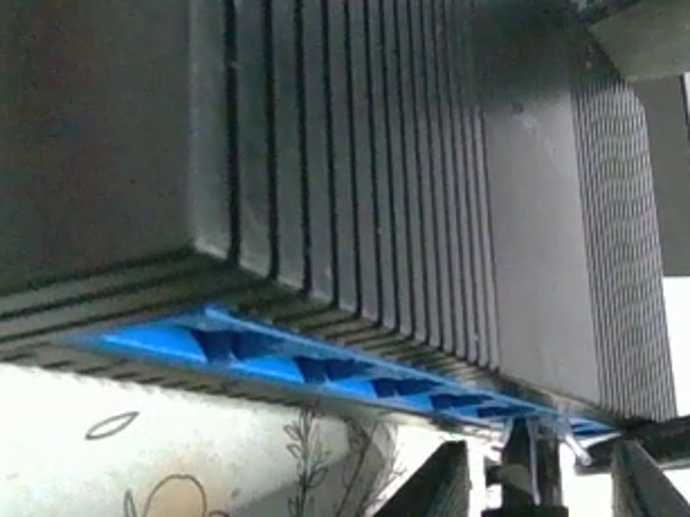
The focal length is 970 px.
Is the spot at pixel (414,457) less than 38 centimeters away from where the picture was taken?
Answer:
yes
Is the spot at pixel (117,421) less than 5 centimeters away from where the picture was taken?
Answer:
no
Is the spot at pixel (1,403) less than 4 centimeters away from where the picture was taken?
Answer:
no
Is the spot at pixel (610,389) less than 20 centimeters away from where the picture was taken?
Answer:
yes
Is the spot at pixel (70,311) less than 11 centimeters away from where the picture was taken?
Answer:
yes
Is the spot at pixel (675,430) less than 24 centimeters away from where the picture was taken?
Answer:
yes
